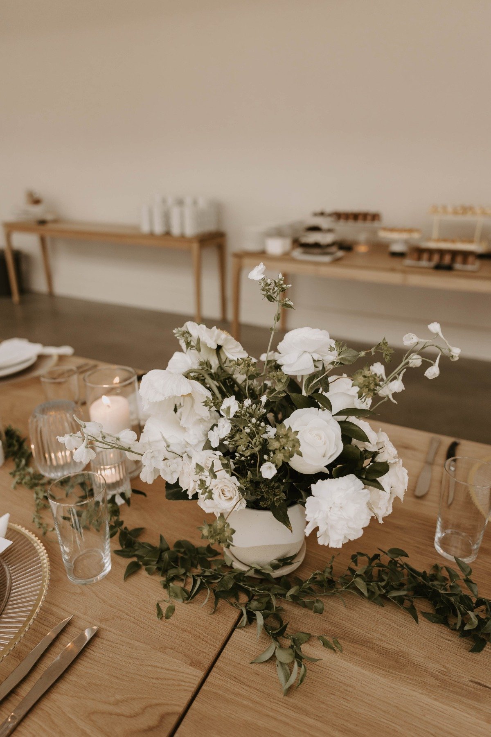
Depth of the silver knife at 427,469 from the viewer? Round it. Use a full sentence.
The z-distance from the camera to the silver knife at 427,469 is 44 inches.
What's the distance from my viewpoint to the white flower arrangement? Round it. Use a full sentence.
The image puts the white flower arrangement at a depth of 33 inches.
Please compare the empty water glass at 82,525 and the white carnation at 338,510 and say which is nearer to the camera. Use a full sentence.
Weighing the empty water glass at 82,525 against the white carnation at 338,510 for camera distance, the nearer is the white carnation.
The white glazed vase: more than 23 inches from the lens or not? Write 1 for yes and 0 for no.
1
